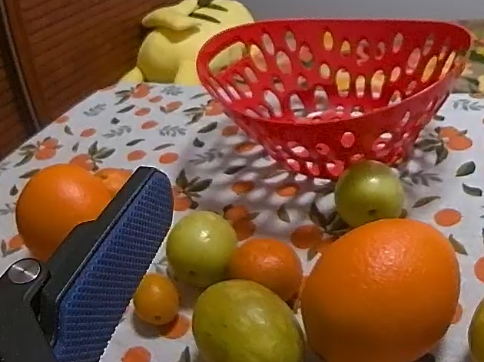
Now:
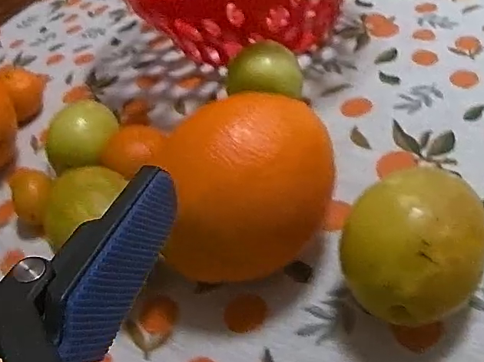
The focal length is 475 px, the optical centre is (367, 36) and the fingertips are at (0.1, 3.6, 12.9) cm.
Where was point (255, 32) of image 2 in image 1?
[358, 153]
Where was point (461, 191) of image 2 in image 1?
out of view
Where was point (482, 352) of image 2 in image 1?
out of view
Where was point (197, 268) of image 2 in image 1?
out of view
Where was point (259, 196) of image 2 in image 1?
[415, 306]
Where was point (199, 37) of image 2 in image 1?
[308, 156]
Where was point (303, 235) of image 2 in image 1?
[440, 333]
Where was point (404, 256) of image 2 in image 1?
out of view
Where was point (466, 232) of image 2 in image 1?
out of view
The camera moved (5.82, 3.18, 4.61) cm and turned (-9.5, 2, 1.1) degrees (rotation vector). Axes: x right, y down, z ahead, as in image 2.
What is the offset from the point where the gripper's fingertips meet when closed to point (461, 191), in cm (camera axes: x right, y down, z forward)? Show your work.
Same point in image 1: out of view, so can't triangulate
Depth ~ 17.5 cm
Right of the camera ~ 3.6 cm
Down from the camera ~ 6.0 cm
Offset = (right, down, depth) - fingertips = (3.6, 6.0, 17.5) - (0.1, 3.6, 12.9) = (3.5, 2.4, 4.6) cm
Between the fingers? no
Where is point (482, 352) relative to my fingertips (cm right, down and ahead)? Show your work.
Same point in image 1: out of view, so can't triangulate
Depth ~ 15.7 cm
Right of the camera ~ 4.7 cm
Down from the camera ~ 12.9 cm
Offset = (right, down, depth) - fingertips = (4.7, 12.9, 15.7) - (0.1, 3.6, 12.9) = (4.6, 9.3, 2.8) cm
Between the fingers? no
